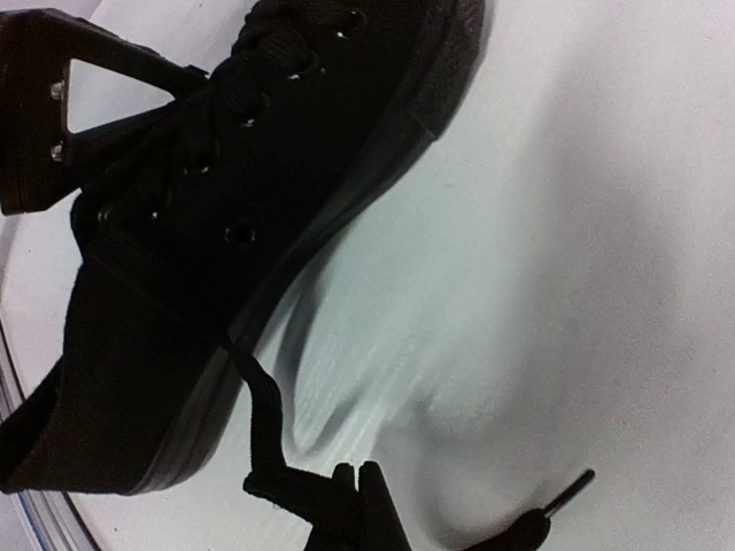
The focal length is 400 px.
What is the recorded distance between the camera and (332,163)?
10.0 cm

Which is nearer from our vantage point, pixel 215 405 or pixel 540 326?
pixel 540 326

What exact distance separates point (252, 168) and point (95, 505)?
21.8 cm

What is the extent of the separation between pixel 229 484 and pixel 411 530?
2.80 inches

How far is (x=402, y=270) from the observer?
0.116 metres

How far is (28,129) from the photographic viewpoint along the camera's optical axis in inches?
3.35

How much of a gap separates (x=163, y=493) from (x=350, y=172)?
0.514 ft

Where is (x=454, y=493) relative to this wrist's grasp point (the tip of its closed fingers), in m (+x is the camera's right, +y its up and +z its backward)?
(0.024, -0.009, -0.002)

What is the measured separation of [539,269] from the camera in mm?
99

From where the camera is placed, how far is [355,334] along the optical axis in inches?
4.66

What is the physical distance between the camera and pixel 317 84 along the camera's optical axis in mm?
94

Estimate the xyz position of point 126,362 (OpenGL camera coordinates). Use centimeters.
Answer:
(-6.2, -2.3, -9.2)

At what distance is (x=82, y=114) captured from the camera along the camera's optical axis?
268mm

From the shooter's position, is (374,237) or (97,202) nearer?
(97,202)

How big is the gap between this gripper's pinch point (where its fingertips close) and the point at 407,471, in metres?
0.015

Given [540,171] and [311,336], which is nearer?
[540,171]

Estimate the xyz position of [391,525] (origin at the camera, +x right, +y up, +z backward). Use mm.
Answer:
(6, -47, -65)

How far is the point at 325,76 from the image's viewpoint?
0.308 feet

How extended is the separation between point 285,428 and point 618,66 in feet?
0.529

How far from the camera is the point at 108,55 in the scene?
9.5cm

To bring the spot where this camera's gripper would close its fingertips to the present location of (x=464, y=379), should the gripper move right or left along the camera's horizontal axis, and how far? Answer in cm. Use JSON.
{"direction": "right", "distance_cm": 2.6}

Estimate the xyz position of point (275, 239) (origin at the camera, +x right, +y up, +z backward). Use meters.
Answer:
(-0.022, 0.010, -0.104)

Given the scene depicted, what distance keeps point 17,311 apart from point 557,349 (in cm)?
39.8

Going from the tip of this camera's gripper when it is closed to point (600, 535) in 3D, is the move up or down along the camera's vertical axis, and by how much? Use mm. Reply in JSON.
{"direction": "down", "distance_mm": 18}

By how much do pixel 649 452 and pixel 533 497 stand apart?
3.3 cm
